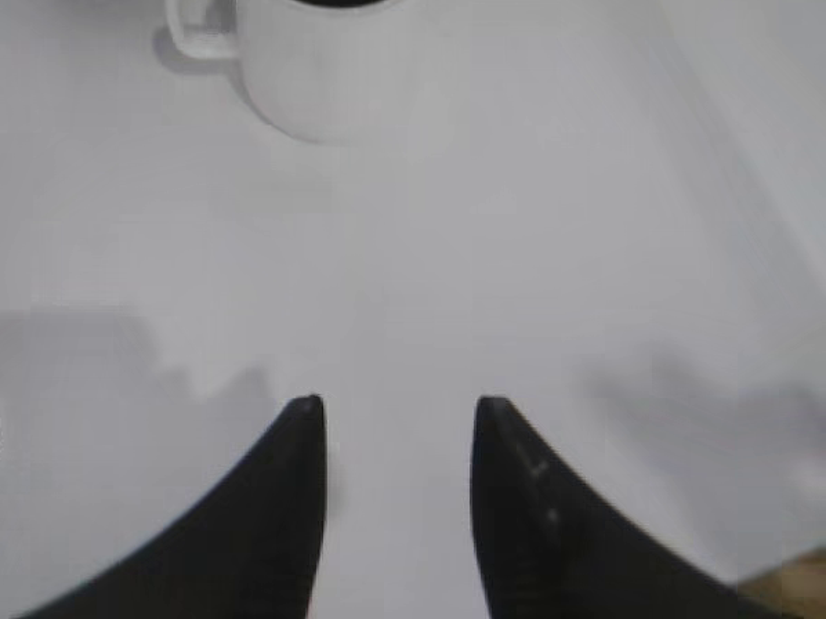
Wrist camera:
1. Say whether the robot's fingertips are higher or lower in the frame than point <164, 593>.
higher
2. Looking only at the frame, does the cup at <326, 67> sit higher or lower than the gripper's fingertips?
higher
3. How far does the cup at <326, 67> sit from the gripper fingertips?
21.8 cm
